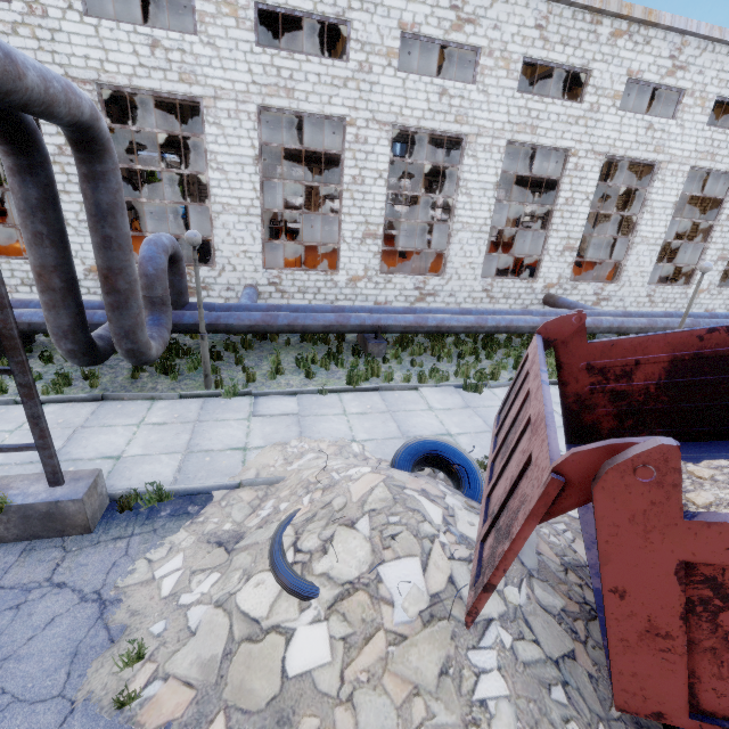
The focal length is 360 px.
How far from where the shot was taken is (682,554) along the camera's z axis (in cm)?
179

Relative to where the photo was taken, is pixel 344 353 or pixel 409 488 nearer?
pixel 409 488

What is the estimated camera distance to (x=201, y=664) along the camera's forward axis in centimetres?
341

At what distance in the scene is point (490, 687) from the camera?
3.09 meters

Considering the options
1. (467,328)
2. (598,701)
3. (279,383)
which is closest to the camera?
(598,701)

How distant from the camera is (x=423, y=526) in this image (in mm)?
3928

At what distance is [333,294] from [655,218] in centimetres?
1493

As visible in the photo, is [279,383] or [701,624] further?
[279,383]

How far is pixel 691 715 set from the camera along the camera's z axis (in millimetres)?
2090

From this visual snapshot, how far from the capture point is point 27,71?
3734 millimetres

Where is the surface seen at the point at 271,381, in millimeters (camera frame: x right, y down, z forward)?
(-2320, 413, 9109)

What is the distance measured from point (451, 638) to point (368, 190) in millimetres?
13356

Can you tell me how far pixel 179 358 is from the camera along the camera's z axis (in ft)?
32.7

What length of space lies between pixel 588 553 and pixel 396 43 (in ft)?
48.4

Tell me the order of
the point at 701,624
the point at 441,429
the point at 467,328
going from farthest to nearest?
the point at 467,328 → the point at 441,429 → the point at 701,624

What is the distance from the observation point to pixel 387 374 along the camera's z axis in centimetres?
948

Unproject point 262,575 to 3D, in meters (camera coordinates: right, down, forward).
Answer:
(-1.05, 2.17, 3.75)

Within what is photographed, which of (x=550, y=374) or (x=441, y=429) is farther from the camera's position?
(x=550, y=374)

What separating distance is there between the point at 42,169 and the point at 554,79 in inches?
920

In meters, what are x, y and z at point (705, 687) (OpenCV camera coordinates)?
(1.89, 1.79, 2.02)

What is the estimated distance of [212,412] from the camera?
755 centimetres

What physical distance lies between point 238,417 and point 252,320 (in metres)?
3.29

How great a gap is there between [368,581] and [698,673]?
93.3 inches
